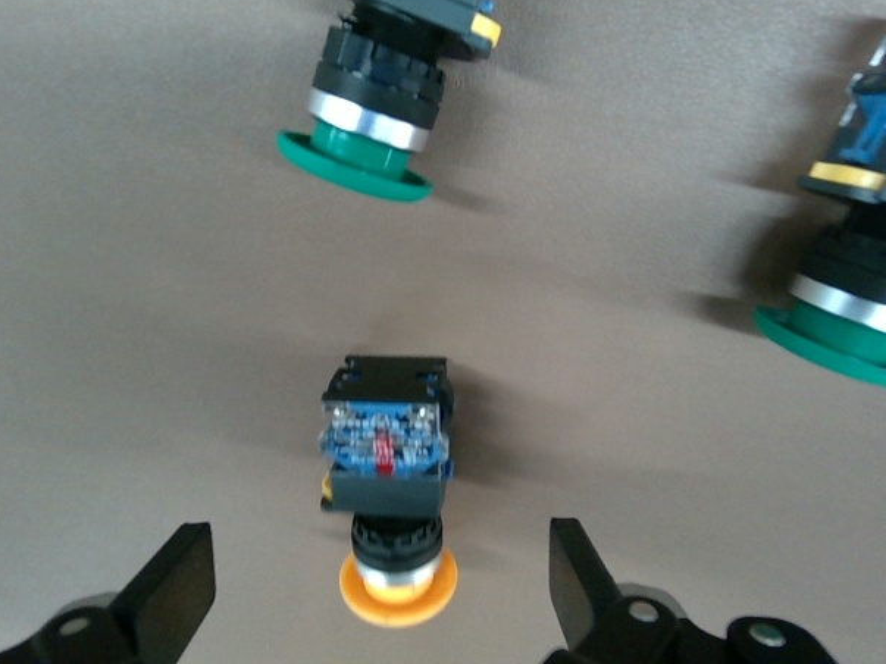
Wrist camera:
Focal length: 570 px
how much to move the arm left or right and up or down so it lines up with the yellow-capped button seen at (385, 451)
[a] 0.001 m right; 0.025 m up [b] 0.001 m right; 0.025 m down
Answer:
a
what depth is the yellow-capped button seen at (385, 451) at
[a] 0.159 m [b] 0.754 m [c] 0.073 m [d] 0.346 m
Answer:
a
